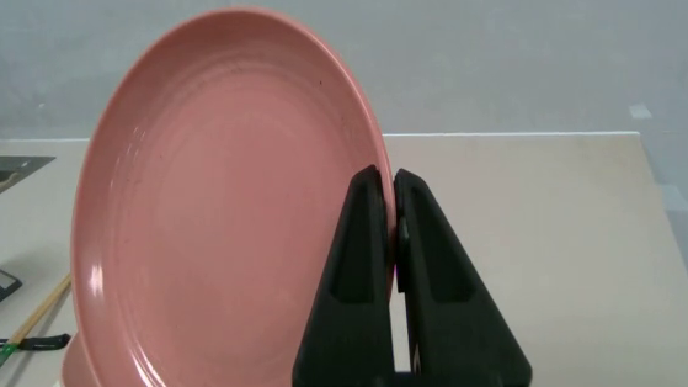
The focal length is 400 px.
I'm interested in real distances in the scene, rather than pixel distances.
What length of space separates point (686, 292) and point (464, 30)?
0.396 meters

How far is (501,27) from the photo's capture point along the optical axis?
52.1 centimetres

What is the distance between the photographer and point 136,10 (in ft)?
2.488

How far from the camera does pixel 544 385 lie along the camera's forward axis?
323mm

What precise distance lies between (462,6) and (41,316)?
67.7cm

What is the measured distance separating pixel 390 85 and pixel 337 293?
1.957 ft

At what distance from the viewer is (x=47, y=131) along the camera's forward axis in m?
1.109

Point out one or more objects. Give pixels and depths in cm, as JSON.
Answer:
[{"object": "pink plate", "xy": [214, 205], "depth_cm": 16.7}]

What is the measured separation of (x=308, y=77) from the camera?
143 mm

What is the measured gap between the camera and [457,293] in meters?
0.085

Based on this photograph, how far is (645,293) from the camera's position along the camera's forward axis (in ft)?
1.185

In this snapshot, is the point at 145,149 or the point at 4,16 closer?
the point at 145,149

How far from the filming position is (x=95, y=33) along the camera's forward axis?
0.843 m

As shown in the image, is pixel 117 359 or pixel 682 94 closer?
pixel 117 359

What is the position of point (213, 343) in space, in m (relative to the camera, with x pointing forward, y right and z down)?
(0.161, -0.052, 0.060)

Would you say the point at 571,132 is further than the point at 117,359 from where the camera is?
Yes

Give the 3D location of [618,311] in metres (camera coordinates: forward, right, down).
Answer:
(0.355, 0.251, 0.108)

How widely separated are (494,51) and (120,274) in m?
0.527
